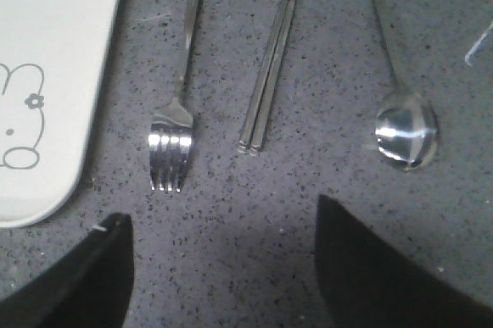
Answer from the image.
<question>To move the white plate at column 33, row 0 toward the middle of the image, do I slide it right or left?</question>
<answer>Right</answer>
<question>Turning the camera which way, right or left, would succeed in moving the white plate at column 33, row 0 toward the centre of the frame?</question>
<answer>Left</answer>
